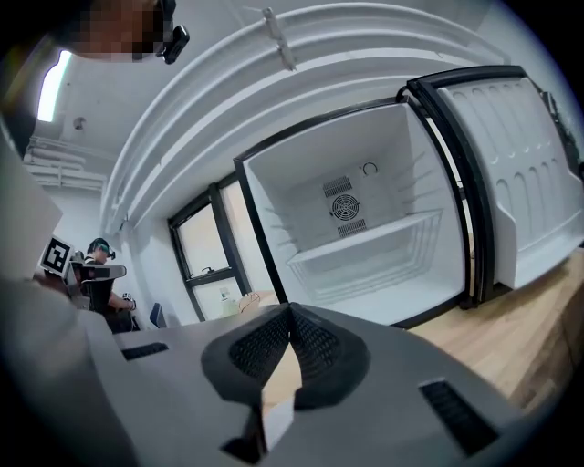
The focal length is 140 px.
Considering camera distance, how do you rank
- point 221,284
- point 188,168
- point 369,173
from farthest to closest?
point 221,284 → point 188,168 → point 369,173

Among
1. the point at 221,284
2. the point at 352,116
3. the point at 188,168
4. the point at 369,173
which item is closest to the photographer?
the point at 352,116

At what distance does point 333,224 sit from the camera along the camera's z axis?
425 mm

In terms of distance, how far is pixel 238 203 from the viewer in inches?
48.49

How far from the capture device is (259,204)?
10.51 inches

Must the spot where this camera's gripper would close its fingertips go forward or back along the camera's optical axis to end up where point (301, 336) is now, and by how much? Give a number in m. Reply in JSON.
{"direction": "back", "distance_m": 0.020}

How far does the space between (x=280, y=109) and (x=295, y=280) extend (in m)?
1.05

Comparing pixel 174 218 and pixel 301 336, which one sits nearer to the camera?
pixel 301 336

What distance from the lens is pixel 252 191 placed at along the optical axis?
265 millimetres

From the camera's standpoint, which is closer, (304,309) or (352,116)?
(304,309)

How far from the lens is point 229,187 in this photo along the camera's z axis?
4.110 ft

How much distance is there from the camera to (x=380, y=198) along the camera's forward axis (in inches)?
14.89

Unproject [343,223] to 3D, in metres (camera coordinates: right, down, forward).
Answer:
(0.163, -0.037, 0.417)

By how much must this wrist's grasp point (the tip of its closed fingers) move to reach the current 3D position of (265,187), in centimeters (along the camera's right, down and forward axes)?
(-5.4, -16.7, 20.6)

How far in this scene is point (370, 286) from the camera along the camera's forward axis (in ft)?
1.19

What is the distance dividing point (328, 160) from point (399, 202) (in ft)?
0.83

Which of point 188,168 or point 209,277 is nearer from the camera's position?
point 188,168

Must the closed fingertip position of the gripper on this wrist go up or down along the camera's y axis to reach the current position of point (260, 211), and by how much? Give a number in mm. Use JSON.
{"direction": "up", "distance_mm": 101}

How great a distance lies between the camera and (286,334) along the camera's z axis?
0.320 feet

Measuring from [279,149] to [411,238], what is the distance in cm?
44.3

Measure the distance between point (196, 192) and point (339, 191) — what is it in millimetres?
1446

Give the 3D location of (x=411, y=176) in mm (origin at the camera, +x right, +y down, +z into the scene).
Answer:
(295, -146, 260)

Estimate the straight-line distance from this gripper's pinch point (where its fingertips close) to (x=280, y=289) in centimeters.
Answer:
16.6

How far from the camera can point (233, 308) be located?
487 millimetres

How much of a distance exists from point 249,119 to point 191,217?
1212mm

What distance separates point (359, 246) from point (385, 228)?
0.16 m

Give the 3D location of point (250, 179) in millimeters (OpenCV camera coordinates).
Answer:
(-85, -116, 266)
